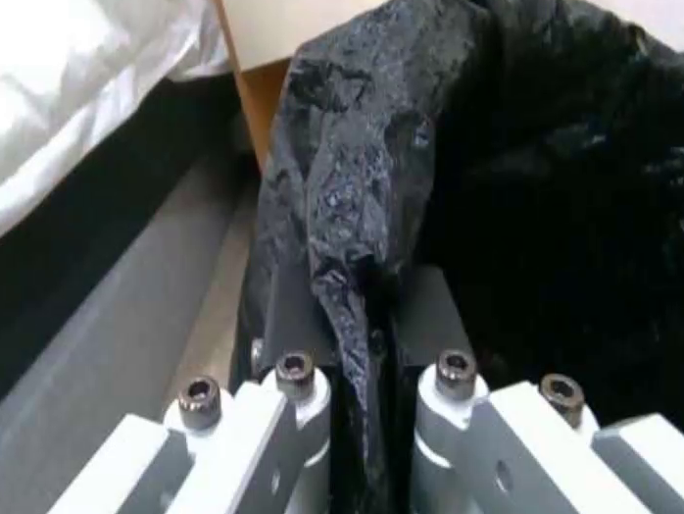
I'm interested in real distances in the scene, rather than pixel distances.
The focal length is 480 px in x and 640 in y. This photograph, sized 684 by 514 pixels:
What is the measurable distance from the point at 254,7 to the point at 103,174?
0.995 ft

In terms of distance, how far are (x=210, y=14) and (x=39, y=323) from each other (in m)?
0.451

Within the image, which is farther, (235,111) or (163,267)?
(235,111)

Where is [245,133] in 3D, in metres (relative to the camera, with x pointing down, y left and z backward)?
(-0.224, 0.236, -1.147)

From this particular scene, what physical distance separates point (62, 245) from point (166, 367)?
0.755 feet

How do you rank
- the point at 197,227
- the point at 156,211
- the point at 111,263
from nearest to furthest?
1. the point at 111,263
2. the point at 156,211
3. the point at 197,227

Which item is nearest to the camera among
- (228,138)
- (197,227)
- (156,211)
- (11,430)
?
(11,430)

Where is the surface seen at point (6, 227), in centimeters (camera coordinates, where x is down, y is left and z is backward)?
(-2.2, 32.8, -44.2)

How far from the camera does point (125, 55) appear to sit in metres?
0.570

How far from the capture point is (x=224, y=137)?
101.1 cm

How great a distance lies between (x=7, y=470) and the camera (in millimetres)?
456

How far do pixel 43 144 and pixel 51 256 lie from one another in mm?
104

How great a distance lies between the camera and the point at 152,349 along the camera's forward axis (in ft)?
2.263

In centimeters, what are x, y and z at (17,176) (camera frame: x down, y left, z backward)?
(-6.0, 32.1, -44.7)

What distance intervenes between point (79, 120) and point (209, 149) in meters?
0.415

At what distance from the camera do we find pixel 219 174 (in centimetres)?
97.9

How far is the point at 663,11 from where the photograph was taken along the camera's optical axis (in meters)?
0.902

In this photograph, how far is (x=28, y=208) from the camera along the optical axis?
46.2cm

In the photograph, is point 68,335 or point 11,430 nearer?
point 11,430

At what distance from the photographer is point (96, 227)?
0.597 m

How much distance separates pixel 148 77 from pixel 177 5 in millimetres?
91

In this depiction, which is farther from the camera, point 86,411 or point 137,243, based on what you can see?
point 137,243

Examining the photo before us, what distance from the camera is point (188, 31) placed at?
0.661 metres
